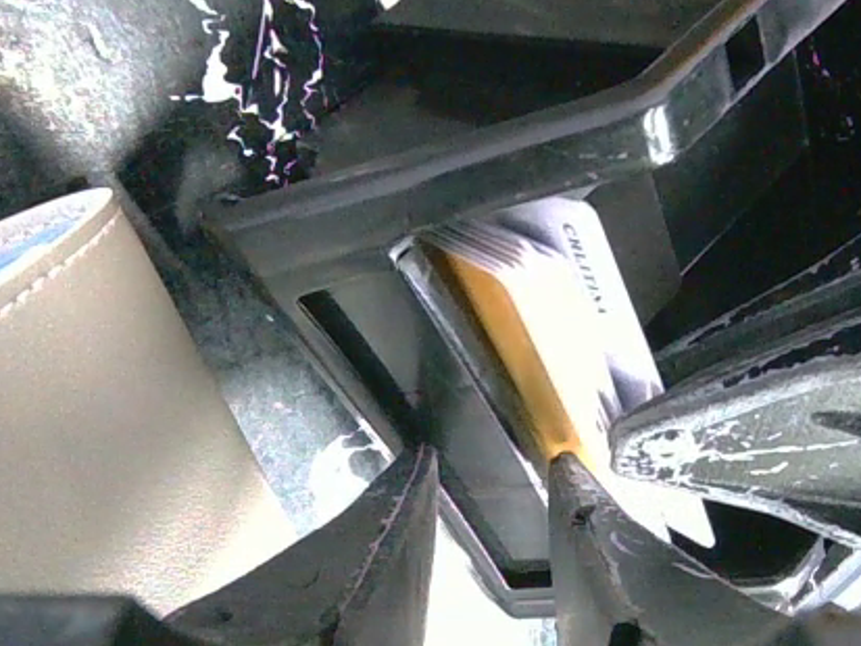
- Say whether the arm needs to shift left or right to align with the card at (570, 303).
- right
